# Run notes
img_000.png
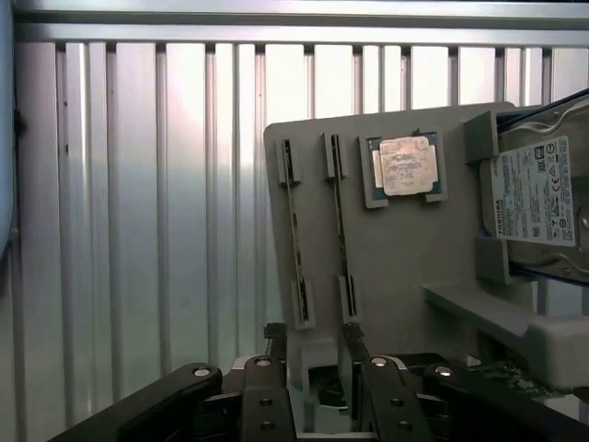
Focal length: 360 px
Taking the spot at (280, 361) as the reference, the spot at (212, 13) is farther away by 17.9 centimetres.
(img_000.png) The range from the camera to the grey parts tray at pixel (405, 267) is 29.3 centimetres.
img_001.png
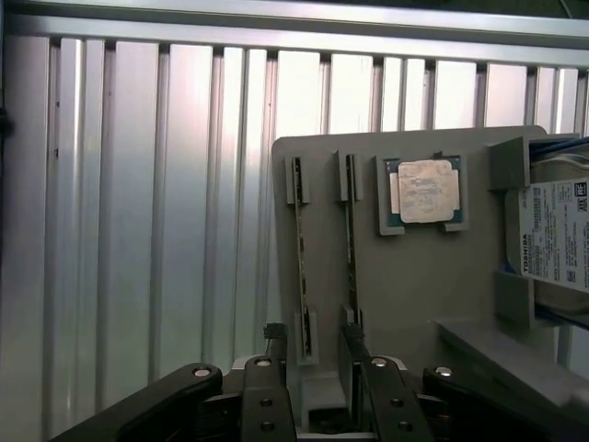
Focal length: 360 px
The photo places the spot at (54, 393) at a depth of 26.9 centimetres.
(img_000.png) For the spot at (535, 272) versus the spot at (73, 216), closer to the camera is the spot at (535, 272).
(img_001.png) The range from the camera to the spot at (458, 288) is 27.0 centimetres.
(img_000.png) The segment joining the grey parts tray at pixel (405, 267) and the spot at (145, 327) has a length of 21.7 centimetres.
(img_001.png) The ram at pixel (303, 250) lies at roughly 26.5 centimetres from the camera.
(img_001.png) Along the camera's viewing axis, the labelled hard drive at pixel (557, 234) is 21.3 centimetres out.
